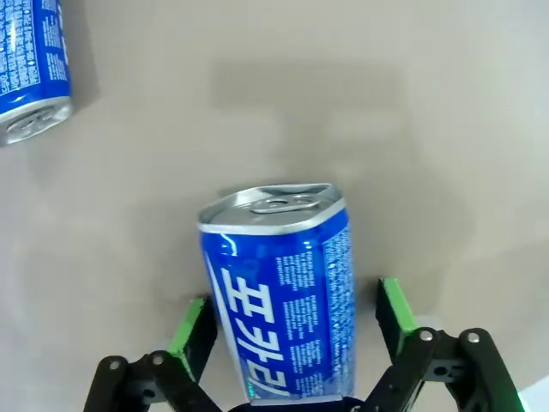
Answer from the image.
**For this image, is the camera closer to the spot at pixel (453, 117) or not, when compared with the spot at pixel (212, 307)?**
yes

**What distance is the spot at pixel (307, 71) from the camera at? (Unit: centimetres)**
11.6

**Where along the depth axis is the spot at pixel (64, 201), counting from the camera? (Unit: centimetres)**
12.9

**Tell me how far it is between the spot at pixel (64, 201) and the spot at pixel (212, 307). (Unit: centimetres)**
9.1

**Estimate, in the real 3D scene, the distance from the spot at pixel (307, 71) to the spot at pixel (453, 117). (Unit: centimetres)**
7.0

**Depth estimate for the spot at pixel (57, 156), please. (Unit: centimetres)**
12.3

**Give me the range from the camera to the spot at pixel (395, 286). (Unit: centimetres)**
13.4

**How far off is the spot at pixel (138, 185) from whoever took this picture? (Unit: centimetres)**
12.8

